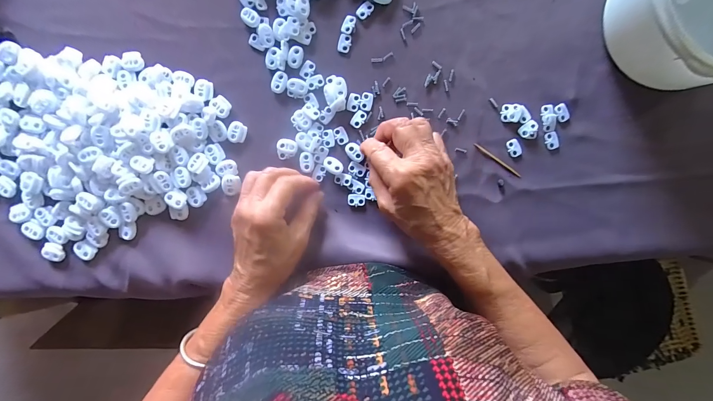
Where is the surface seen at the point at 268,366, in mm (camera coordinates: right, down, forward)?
(-55, 104, 190)

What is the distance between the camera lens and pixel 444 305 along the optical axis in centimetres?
24.0

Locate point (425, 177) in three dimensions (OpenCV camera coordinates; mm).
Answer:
(59, -20, 260)

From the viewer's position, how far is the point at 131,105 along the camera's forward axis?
0.996 ft

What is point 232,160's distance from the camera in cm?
32.7

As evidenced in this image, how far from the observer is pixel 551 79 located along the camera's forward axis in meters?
0.320

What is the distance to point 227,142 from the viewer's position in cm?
32.6

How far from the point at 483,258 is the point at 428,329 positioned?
0.099 metres

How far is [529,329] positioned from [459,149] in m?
0.186

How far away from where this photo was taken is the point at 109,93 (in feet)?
1.019

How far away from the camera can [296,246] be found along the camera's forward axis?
0.935 ft

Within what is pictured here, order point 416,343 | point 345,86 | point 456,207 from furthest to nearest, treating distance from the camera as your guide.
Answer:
point 345,86
point 456,207
point 416,343

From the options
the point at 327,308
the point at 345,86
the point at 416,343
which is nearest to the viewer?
the point at 416,343

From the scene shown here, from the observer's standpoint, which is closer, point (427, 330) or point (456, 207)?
point (427, 330)

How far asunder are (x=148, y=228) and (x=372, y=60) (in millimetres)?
303

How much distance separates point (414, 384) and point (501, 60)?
1.026ft

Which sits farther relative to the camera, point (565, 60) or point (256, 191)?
point (565, 60)

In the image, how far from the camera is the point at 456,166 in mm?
331

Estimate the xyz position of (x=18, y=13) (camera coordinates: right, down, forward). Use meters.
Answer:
(-0.352, -0.194, 0.316)

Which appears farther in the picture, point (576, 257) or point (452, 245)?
point (576, 257)

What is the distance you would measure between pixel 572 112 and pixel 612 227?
130 millimetres

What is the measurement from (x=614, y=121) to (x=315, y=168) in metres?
0.323

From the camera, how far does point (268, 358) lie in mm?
195
